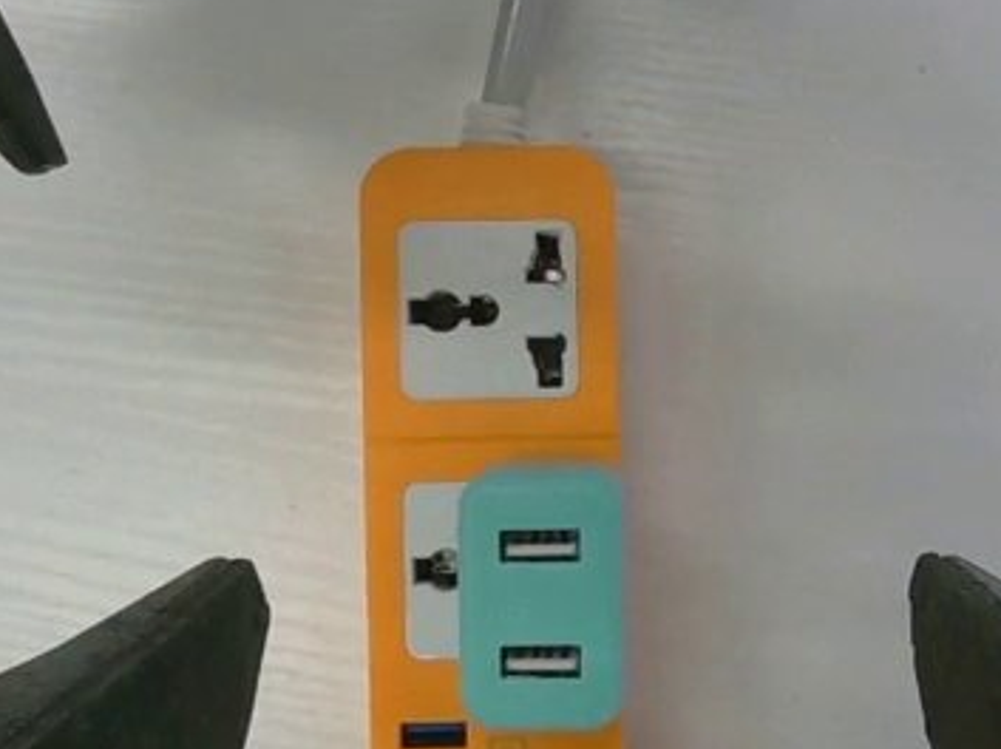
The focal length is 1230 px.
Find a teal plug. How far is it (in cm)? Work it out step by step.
Location: (543, 509)
Opposite edges: (541, 466), (541, 730)
Apparent size = 730 - 466 = 264 px
True size ≈ 4.1 cm
Distance = focal length · true size / apparent size = 1230 · 4.1 / 264 = 19.1 cm
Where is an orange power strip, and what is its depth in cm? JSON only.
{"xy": [494, 358], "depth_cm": 23.4}
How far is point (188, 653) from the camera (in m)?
0.122
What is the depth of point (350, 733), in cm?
26.4
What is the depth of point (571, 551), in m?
0.190
